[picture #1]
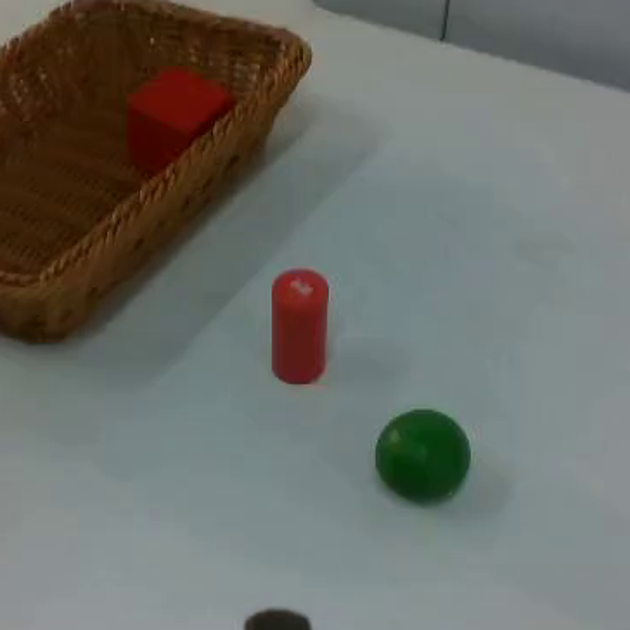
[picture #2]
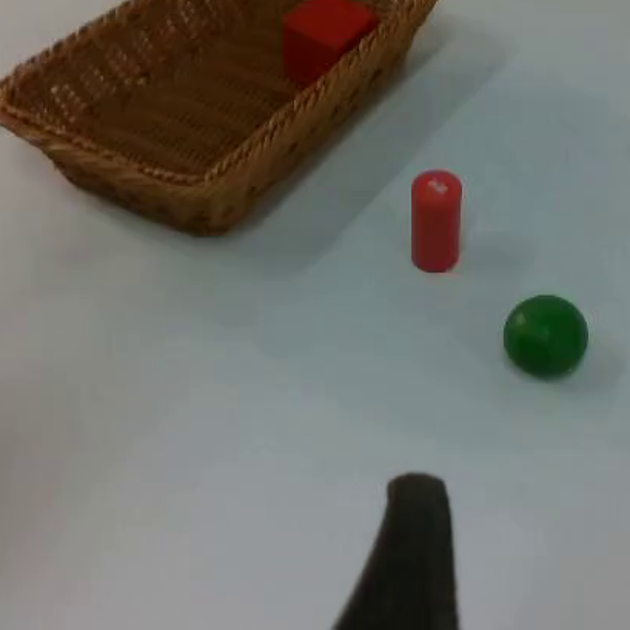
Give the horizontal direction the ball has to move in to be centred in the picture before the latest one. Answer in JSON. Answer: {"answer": "left"}
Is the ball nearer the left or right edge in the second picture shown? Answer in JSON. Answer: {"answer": "right"}
